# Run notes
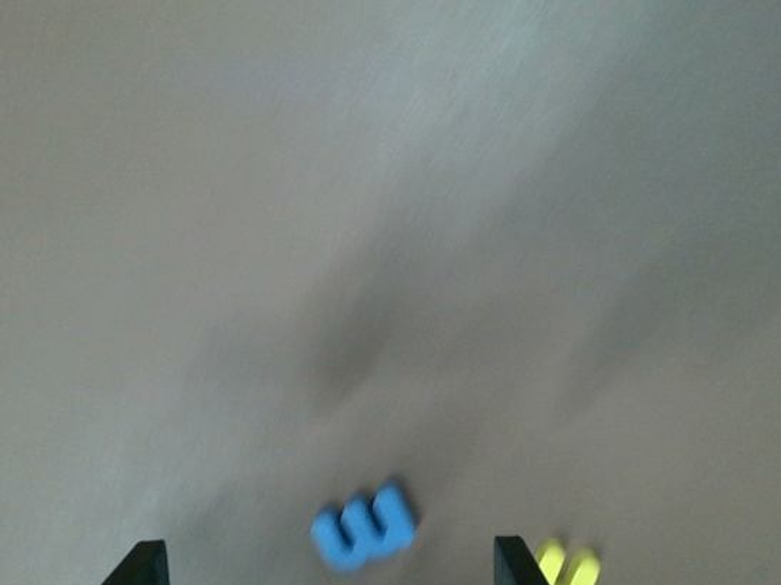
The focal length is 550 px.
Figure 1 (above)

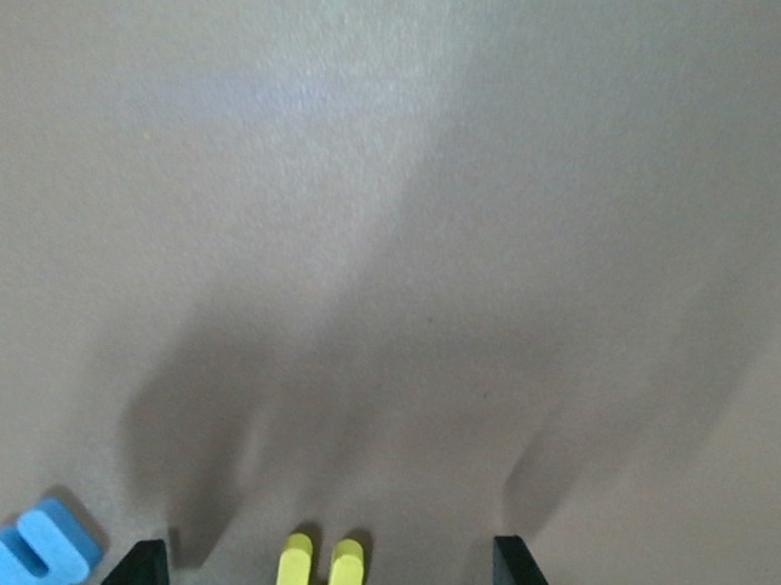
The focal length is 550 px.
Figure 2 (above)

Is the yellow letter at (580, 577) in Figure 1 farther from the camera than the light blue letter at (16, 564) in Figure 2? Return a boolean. True
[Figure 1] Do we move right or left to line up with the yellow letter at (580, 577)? right
